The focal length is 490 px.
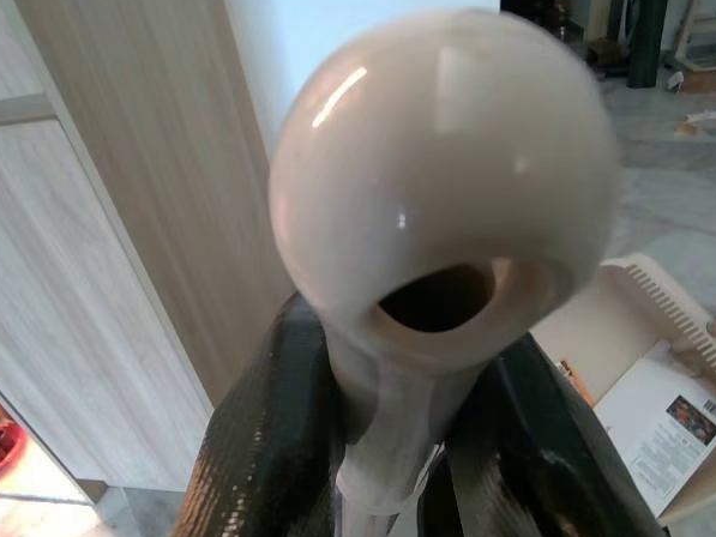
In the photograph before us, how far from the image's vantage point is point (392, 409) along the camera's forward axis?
0.066 m

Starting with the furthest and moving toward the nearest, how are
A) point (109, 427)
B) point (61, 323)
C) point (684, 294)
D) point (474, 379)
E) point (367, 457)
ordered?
1. point (109, 427)
2. point (61, 323)
3. point (684, 294)
4. point (367, 457)
5. point (474, 379)

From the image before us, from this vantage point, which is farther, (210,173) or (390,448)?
(210,173)

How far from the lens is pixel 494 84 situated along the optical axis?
0.177 ft

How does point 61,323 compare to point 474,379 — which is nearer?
point 474,379

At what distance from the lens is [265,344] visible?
0.227ft

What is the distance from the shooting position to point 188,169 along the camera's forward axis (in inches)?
26.98

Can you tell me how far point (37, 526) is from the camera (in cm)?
92.4

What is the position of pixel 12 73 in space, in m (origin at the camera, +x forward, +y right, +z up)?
(0.464, -0.338, 0.191)

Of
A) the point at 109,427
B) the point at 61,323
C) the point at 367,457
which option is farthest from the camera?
the point at 109,427

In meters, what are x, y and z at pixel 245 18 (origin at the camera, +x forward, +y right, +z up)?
(0.833, -0.196, 0.434)

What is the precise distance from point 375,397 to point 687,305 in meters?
0.549

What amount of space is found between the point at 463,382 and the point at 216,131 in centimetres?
79.1

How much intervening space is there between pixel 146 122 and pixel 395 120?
2.059 feet

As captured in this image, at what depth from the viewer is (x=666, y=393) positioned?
0.501 metres

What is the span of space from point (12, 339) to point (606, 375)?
0.819m

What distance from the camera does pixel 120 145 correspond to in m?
0.546

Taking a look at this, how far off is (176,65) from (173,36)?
0.128 ft

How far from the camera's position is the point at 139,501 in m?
0.933

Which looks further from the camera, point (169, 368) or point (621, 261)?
point (169, 368)

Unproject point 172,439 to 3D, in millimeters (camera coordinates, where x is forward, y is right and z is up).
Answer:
(791, -310, -285)

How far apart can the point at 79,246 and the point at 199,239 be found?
163 mm

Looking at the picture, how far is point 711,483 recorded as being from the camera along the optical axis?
0.448 metres
